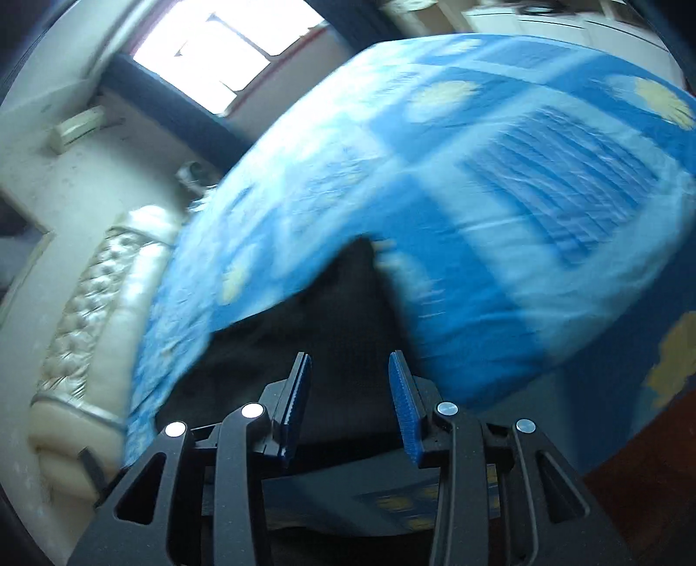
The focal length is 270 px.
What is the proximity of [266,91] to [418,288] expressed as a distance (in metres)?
3.03

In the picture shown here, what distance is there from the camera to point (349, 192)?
334mm

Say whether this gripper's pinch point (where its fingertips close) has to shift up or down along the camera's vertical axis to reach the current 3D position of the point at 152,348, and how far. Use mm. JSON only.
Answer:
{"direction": "down", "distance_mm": 215}

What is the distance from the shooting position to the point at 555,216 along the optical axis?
0.14 m

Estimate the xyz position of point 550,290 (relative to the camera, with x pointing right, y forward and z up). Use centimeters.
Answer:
(12.0, 12.8, 0.0)

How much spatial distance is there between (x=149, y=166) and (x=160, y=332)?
86.61 inches

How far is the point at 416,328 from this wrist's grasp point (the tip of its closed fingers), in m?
0.07

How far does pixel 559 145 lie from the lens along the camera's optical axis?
15.1 centimetres

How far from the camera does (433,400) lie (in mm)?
82

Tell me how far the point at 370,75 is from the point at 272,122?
2354mm

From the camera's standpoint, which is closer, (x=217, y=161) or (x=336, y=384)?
(x=336, y=384)

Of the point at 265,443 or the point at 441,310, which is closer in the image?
the point at 265,443

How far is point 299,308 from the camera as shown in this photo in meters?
0.28

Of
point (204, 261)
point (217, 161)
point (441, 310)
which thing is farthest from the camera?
point (217, 161)

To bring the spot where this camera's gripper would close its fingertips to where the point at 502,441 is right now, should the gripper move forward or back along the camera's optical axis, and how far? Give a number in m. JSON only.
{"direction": "back", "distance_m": 0.068}

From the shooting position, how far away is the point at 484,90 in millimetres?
245

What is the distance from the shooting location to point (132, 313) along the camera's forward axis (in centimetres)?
106.6

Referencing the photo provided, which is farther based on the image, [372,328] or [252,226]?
[252,226]

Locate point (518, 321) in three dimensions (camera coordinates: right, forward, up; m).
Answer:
(0.100, 0.136, -0.018)

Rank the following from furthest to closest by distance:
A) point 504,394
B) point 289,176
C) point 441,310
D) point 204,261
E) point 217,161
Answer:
point 217,161, point 204,261, point 289,176, point 441,310, point 504,394

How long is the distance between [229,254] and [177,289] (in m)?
0.60

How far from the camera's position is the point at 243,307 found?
40.2 cm

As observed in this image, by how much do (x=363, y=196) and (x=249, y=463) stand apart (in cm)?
29.9

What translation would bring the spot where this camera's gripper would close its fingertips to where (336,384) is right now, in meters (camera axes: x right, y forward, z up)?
(-0.012, 0.063, -0.033)

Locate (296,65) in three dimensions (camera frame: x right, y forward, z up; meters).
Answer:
(-0.561, 1.994, 2.343)

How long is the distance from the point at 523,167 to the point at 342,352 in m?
0.21

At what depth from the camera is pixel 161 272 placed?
134.8 cm
